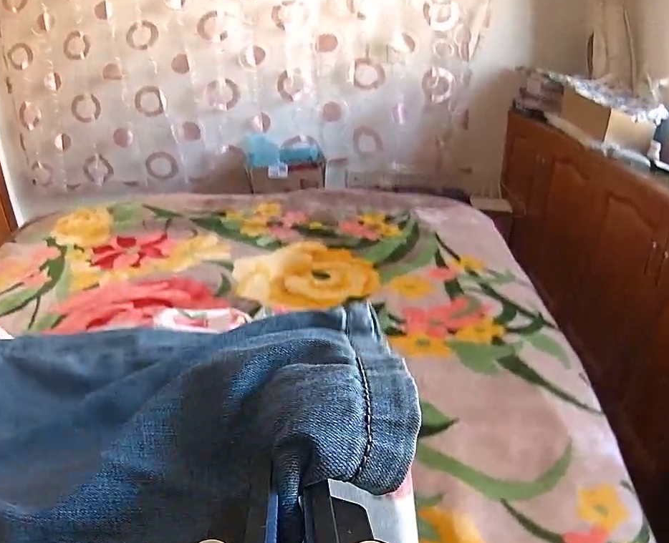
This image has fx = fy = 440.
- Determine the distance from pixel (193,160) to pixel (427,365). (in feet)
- approx. 5.1 feet
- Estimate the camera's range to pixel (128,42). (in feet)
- approx. 5.3 feet
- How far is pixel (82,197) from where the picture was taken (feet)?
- approx. 6.4 feet
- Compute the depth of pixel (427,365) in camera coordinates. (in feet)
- approx. 2.3 feet
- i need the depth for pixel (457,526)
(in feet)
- approx. 1.5 feet
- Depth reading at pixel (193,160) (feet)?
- approx. 6.2 feet
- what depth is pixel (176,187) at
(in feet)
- approx. 6.4 feet
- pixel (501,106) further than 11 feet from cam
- no
